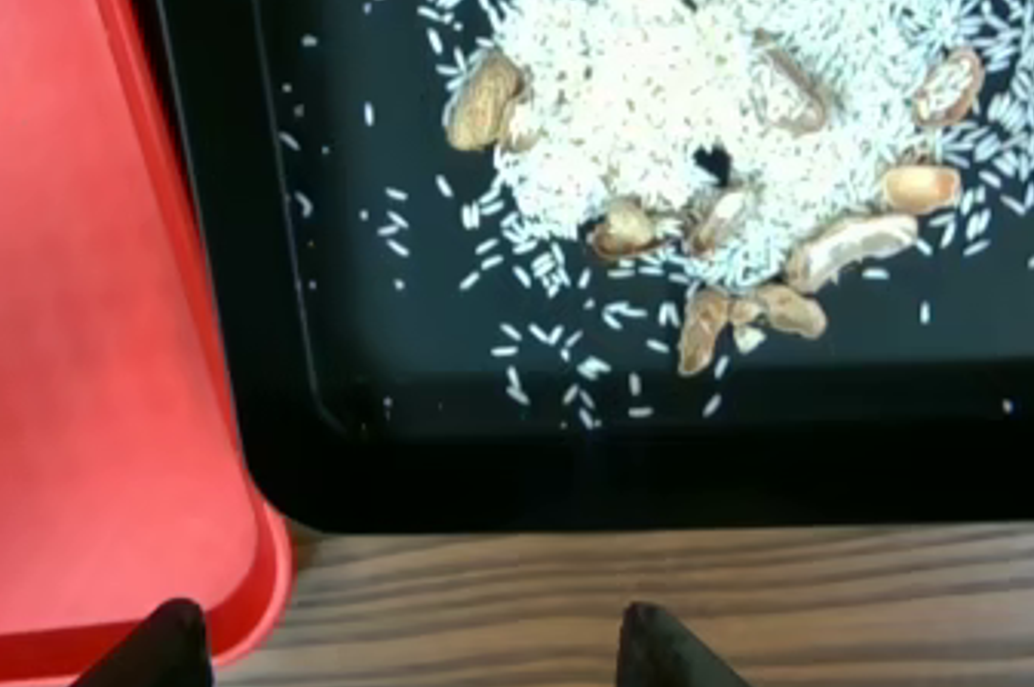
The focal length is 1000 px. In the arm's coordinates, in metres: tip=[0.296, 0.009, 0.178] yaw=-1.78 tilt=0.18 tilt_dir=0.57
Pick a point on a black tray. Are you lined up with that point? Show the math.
Black tray: at (866, 433)
Going straight down, the gripper lands at: (500, 212)
Error right in the image ≈ 0.102 m
Error up in the image ≈ -0.059 m
Image right, in the arm's axes = (cos(yaw), sin(yaw)) = (cos(-1.78), sin(-1.78)) = (-0.208, -0.978)
Image up, in the arm's axes = (-sin(yaw), cos(yaw)) = (0.978, -0.208)
Move = error right × image right + error up × image up = 0.102 × (-0.208, -0.978) + (-0.059) × (0.978, -0.208) = (-0.079, -0.087) m
Goal = tip + move = (0.296, 0.009) + (-0.079, -0.087) = (0.217, -0.078) m
Length of the move = √((-0.079)² + (-0.087)²) = 0.118 m
Lined up (within 0.02 m)? 0.118 ≥ 0.02, so no
